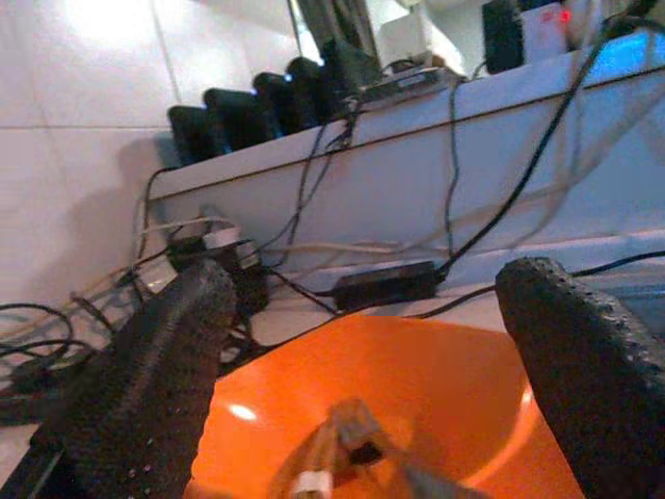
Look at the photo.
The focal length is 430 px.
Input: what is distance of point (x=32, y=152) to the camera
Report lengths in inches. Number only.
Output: 23.3
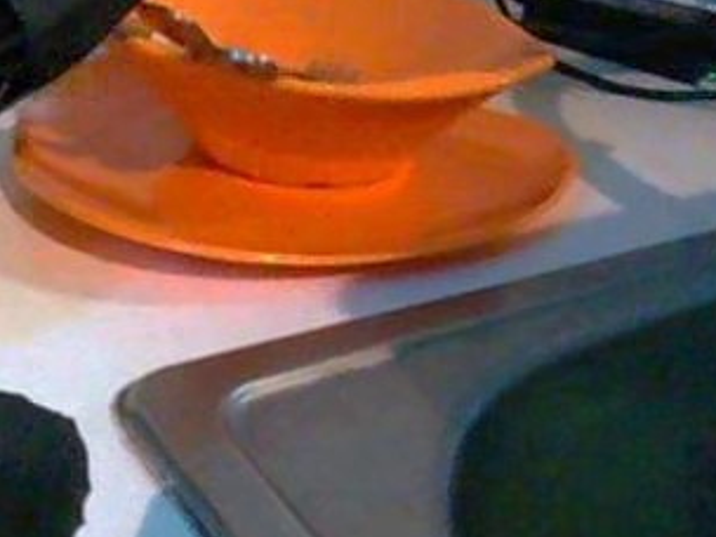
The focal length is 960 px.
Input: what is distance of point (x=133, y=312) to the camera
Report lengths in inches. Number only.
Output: 11.8
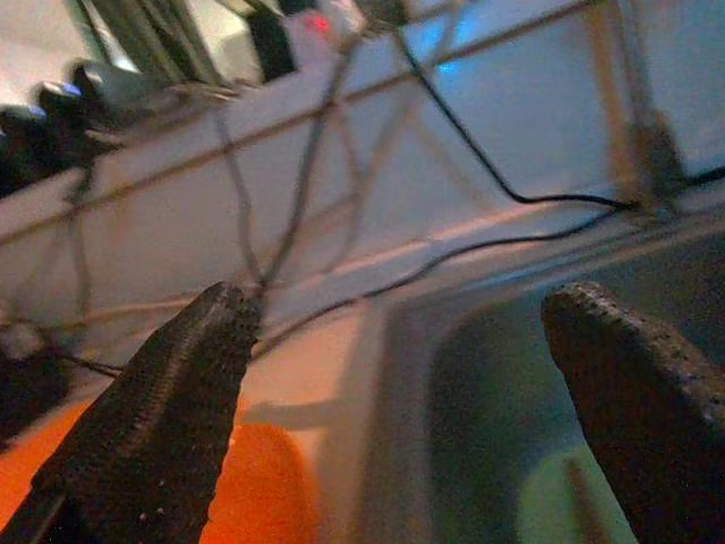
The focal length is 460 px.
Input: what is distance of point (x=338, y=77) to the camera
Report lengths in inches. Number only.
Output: 16.4
